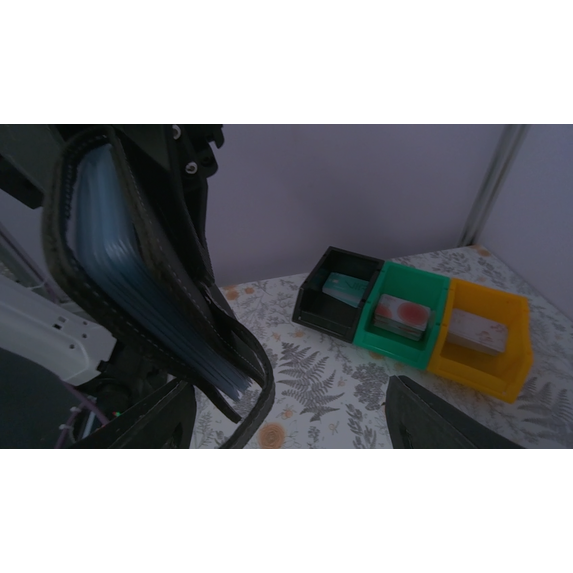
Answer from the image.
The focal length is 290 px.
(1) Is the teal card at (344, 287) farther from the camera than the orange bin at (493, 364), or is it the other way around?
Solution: teal card
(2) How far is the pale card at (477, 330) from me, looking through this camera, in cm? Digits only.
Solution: 48.8
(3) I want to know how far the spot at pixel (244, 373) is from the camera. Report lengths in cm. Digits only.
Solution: 10.8
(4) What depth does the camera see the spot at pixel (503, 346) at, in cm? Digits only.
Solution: 46.4
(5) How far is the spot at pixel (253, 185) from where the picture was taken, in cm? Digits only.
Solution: 56.9
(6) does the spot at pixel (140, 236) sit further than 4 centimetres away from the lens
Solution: Yes
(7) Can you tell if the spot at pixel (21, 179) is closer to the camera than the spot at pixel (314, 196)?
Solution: Yes
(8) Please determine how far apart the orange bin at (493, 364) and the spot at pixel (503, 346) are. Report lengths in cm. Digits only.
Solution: 3.7
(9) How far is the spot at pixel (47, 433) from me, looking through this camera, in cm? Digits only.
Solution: 44.7
